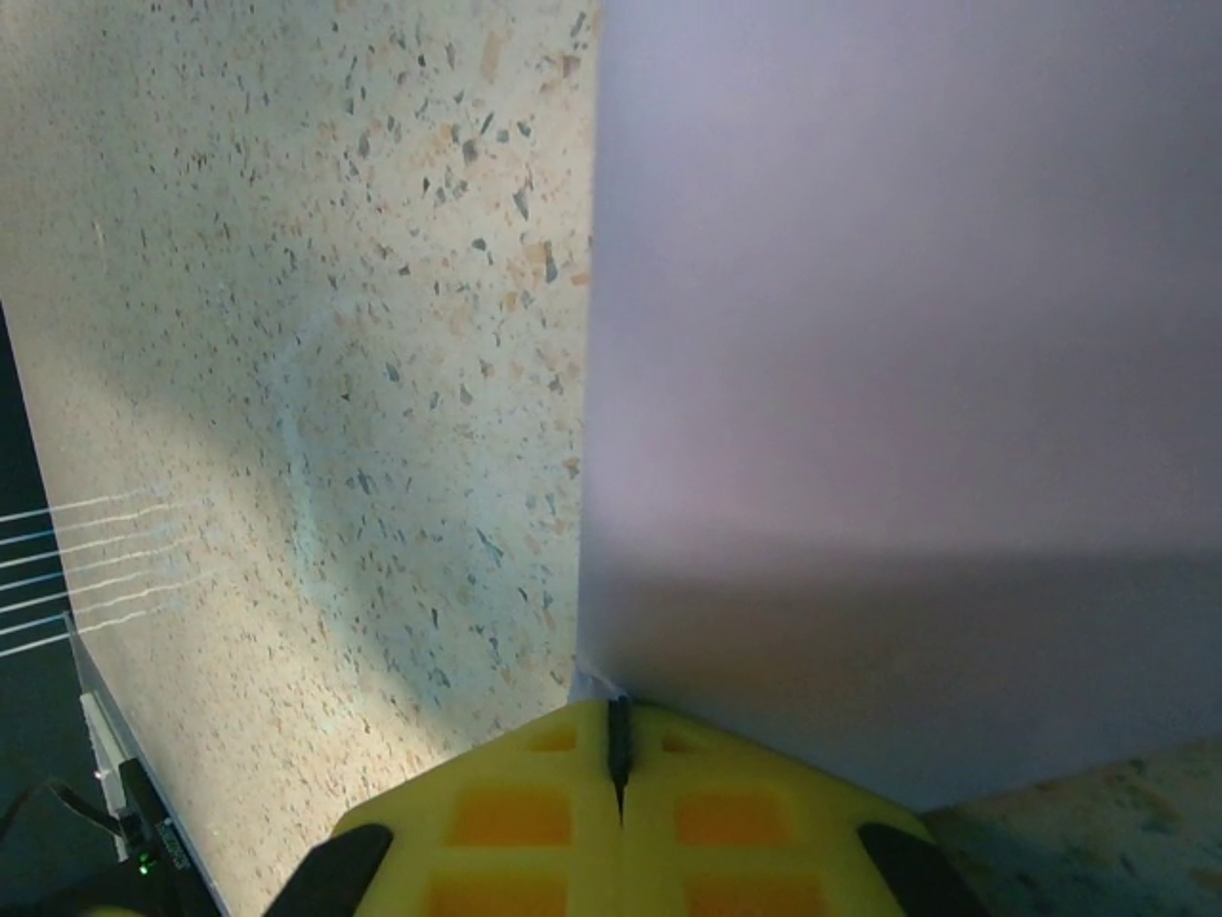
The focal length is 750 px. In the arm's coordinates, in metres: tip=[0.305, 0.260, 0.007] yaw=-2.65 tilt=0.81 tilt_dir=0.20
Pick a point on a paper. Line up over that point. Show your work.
Paper: pixel (902, 530)
Spot straight below the gripper: (637, 736)
Offset right in the picture ~ 0.031 m
Offset up in the picture ~ 0.035 m
Picture right, in the arm's axes = (cos(yaw), sin(yaw)) = (cos(-2.65), sin(-2.65)) = (-0.882, -0.472)
Picture up, in the arm's axes = (-sin(yaw), cos(yaw)) = (0.472, -0.882)
Move = offset right * picture right + offset up * picture up = 0.031 * (-0.882, -0.472) + 0.035 * (0.472, -0.882) = (-0.011, -0.046) m
Goal = tip + move = (0.305, 0.260) + (-0.011, -0.046) = (0.294, 0.214) m
Length of the move = sqrt((-0.011)**2 + (-0.046)**2) = 0.047 m
Already lined up (within 0.02 m)? 0.047 >= 0.02, so no
